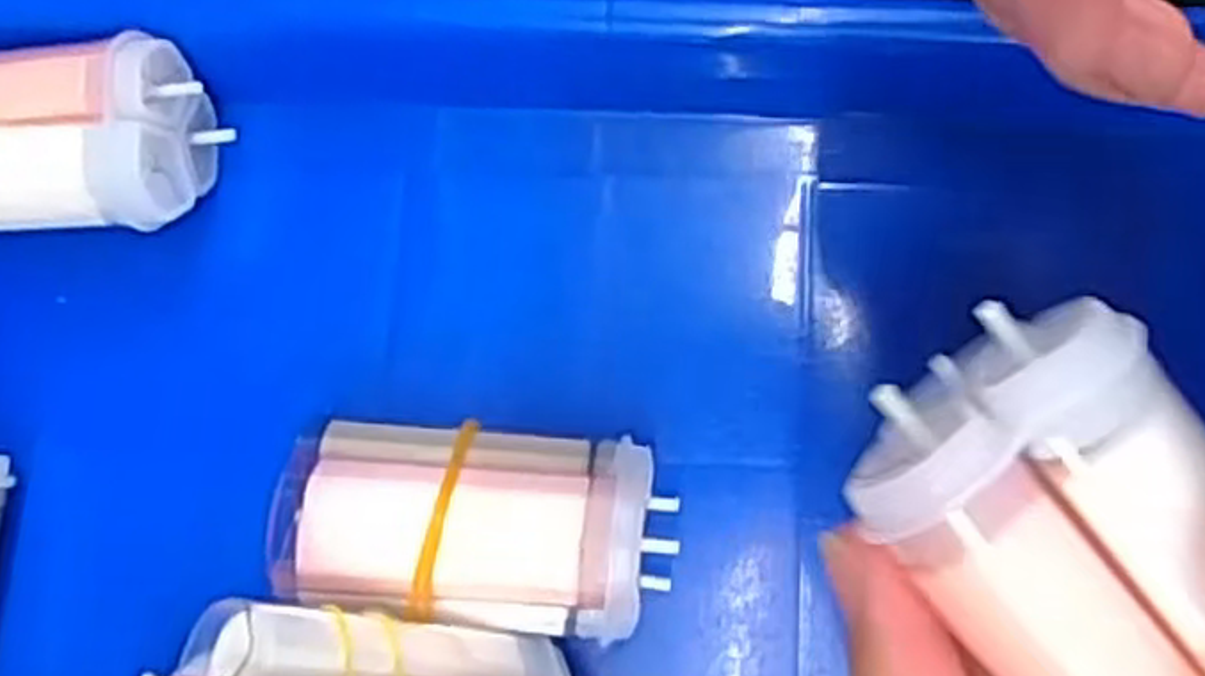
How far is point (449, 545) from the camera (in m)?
0.210
